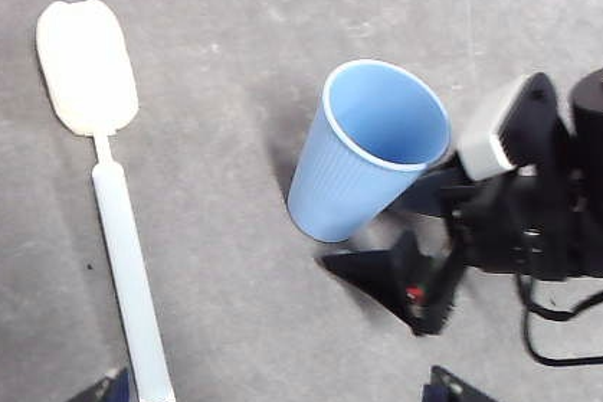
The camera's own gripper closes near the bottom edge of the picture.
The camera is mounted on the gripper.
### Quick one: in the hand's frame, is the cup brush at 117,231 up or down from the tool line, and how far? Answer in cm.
Down 5 cm.

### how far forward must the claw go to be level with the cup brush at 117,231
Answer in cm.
26 cm.

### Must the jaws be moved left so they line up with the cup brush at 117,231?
Yes.

